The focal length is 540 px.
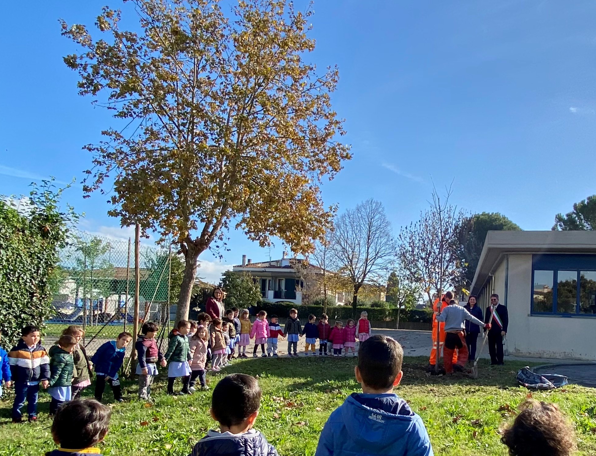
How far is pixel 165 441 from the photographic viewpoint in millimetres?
6666

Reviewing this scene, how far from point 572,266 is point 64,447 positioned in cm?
1712

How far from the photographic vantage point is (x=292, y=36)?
15953 mm

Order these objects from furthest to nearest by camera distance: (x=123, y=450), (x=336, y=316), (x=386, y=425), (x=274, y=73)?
1. (x=336, y=316)
2. (x=274, y=73)
3. (x=123, y=450)
4. (x=386, y=425)

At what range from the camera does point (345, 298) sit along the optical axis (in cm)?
4790

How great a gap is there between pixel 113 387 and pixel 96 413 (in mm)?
8614

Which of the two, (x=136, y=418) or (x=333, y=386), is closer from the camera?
(x=136, y=418)

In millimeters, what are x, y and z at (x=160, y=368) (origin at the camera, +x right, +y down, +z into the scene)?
(-3294, 3502, 13544)

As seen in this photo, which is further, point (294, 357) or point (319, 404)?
point (294, 357)

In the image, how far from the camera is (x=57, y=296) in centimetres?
1526

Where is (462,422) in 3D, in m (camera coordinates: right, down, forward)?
(2.33, 2.75, 7.18)

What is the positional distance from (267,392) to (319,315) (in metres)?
28.9

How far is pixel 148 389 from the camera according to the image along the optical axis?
1060cm

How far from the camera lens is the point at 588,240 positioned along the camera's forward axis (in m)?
15.8

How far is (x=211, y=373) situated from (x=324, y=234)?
5.43 m

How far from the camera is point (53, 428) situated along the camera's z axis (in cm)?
230

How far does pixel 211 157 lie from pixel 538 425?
13943mm

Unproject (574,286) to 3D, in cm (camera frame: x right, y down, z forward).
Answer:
(889, 186, 1637)

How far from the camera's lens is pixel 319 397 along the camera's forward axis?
362 inches

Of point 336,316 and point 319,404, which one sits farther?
point 336,316

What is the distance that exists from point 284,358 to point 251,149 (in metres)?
6.35

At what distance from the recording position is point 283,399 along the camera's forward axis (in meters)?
9.21

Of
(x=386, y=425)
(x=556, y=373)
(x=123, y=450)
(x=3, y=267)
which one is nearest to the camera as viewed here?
(x=386, y=425)
